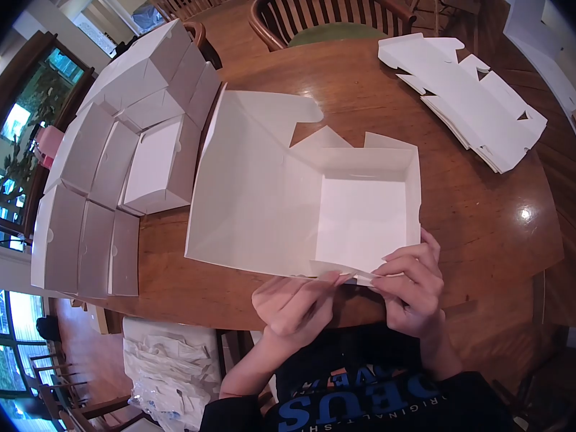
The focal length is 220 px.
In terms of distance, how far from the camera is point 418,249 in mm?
191

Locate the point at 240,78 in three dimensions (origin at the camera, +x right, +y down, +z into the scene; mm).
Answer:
(-113, -323, 442)

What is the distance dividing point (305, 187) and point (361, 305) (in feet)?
0.56

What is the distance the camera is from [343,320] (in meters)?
0.26

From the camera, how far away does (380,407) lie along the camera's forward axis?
0.598 ft

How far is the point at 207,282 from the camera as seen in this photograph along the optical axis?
320 millimetres

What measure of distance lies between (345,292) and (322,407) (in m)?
0.17

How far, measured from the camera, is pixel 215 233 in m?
0.17

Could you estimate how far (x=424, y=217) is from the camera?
0.27m

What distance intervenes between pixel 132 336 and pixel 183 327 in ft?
0.95

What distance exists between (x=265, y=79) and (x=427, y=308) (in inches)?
19.54

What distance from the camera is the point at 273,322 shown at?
178 millimetres

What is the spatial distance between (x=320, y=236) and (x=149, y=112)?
38.5 centimetres

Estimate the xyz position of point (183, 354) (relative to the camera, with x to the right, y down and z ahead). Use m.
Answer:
(-0.316, 0.411, 0.521)

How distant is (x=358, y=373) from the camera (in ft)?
0.92

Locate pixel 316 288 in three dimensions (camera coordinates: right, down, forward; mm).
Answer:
(24, 61, 182)

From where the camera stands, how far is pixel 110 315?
3.370ft
